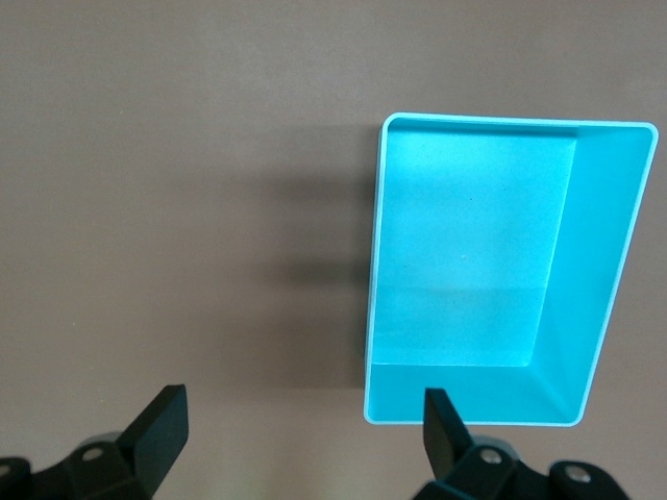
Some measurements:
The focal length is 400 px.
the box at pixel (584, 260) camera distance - 0.43 metres.
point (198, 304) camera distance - 0.49 metres.
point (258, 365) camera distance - 0.52 metres.
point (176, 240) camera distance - 0.47 metres.
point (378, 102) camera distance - 0.43 metres.
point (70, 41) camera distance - 0.41 metres.
